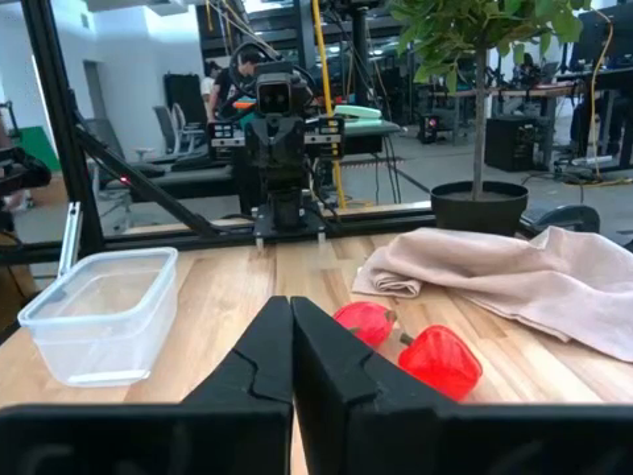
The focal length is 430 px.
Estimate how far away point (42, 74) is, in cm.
65.8
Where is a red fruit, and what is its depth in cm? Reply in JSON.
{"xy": [364, 317], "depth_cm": 40.8}
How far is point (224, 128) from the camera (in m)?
0.58
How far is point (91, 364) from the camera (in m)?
0.40
